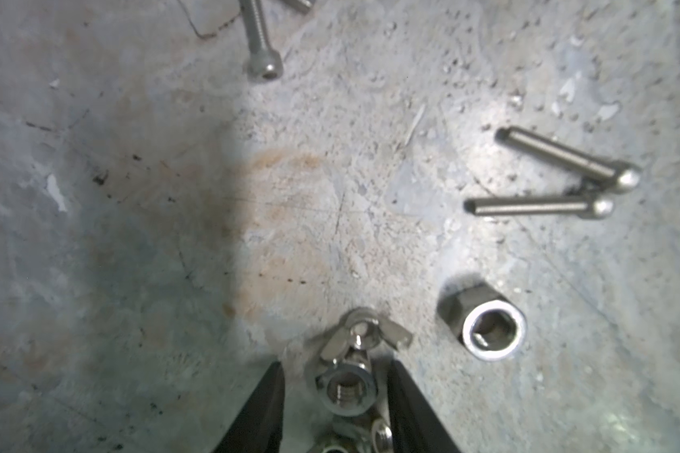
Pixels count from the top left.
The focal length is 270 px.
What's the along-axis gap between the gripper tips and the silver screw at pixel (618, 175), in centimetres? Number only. 1.2
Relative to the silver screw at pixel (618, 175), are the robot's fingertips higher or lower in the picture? lower
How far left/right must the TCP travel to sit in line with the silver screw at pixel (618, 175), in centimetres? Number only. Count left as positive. -8.1
